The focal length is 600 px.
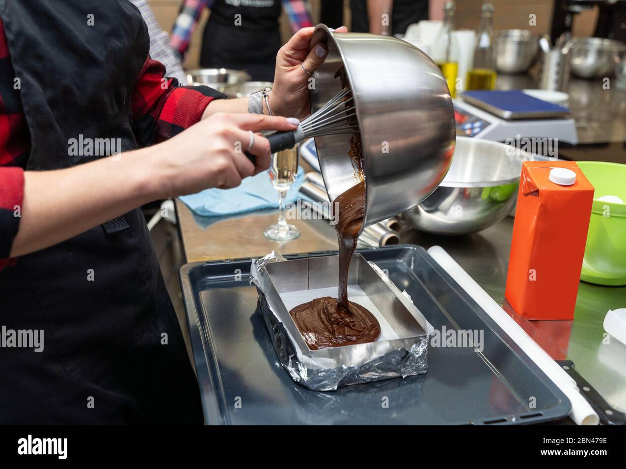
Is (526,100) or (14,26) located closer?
(14,26)

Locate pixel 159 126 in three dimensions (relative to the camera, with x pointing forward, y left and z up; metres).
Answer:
(1.18, 0.30, 0.21)

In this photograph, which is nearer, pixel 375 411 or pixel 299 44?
pixel 375 411

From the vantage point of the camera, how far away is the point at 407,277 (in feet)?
4.21

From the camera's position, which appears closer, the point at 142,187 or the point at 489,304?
the point at 142,187

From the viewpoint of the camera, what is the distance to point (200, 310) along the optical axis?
1135mm

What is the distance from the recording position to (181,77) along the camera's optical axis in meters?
2.43

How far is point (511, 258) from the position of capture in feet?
3.83

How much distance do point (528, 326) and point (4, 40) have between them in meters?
0.98

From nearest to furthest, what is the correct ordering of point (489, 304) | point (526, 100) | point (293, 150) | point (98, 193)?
point (98, 193)
point (489, 304)
point (293, 150)
point (526, 100)

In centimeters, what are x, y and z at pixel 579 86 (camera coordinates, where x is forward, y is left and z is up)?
(303, -134, 74)

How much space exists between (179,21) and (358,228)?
233cm

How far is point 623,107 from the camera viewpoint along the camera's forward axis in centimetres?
268

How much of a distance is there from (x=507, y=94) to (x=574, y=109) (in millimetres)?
515

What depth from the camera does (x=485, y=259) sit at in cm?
139

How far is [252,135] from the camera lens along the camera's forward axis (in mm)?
826

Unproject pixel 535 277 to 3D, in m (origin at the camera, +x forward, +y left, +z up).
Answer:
(1.10, -0.41, -0.08)

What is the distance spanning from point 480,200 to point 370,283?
13.9 inches

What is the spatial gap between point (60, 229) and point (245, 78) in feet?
5.71

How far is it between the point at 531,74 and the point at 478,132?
58.3 inches

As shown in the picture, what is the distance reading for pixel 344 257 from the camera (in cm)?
107

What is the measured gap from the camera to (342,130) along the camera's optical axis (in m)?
0.99

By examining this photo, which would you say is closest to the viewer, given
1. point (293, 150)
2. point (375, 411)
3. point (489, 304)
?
point (375, 411)
